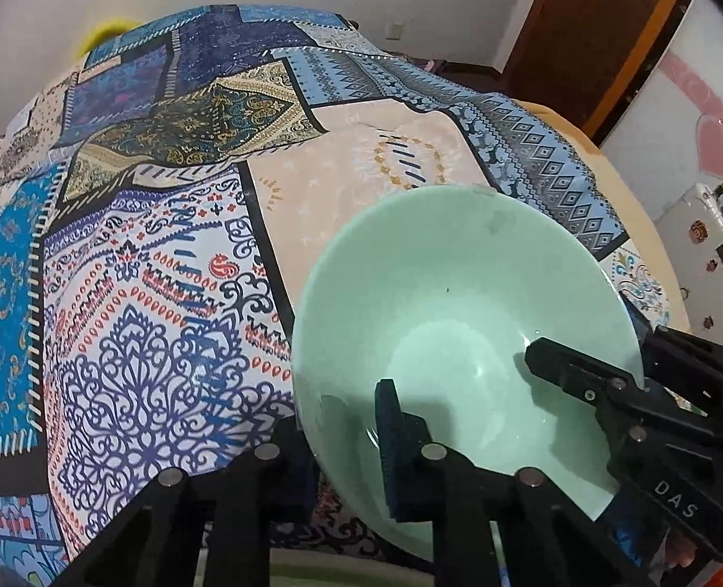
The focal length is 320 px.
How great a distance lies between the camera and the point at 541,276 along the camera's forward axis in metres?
0.14

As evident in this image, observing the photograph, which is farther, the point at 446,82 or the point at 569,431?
the point at 446,82

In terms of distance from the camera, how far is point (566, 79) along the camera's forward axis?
48.43 inches

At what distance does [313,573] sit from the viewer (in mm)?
74

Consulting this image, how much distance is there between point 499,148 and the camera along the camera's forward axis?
0.718 ft

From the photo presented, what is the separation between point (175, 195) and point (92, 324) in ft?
0.30

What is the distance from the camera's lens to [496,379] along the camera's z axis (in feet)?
0.46

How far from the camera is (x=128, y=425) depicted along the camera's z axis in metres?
0.10

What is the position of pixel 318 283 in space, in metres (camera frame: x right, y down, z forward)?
(-0.014, -0.003, 0.102)

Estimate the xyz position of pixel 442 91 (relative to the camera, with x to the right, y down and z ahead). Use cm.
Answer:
(9.1, -22.6, 30.0)

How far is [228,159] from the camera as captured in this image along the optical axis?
0.22 m

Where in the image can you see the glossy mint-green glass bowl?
(457, 296)

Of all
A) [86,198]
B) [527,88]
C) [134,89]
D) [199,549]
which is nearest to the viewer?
[199,549]

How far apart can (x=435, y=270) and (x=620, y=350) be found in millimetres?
99

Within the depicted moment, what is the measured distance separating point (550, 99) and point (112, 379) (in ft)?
7.01

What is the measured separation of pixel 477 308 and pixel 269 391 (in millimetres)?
104

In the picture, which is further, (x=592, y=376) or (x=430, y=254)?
(x=430, y=254)

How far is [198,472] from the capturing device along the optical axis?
0.10 metres
